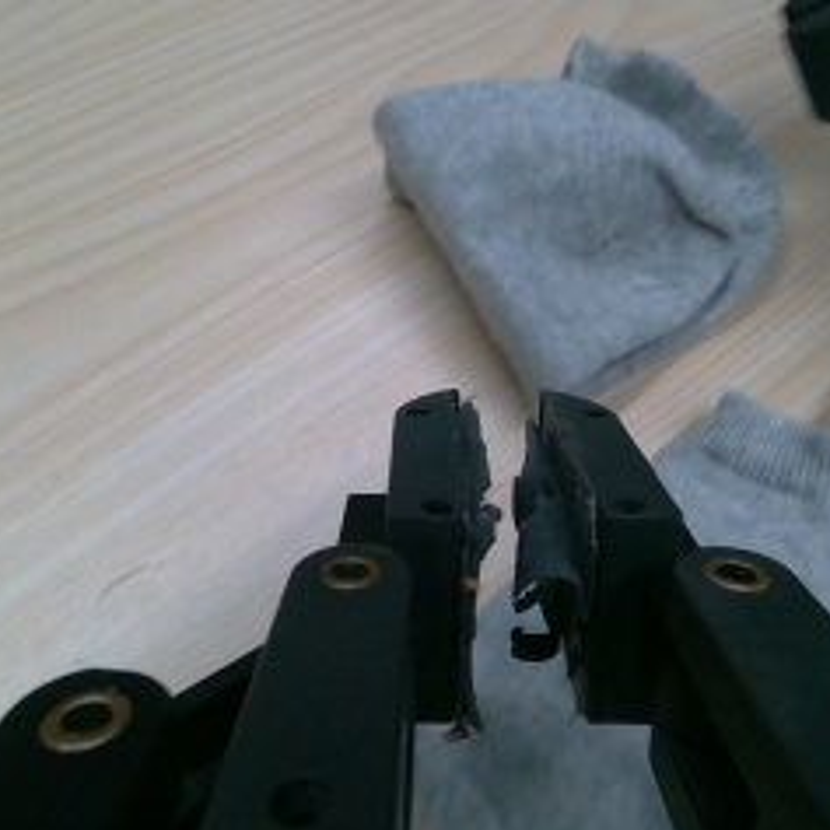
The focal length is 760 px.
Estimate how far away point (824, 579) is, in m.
0.148
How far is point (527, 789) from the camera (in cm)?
12.2
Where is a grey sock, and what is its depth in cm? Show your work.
Position in the image: (590, 183)
Endpoints: (518, 81), (691, 340)
Apparent size = √((691 - 518)² + (340 - 81)²) = 311 px
True size ≈ 6.9 cm
Distance from the camera = focal length × true size / apparent size = 760 × 6.9 / 311 = 16.9 cm
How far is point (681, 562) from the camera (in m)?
0.070
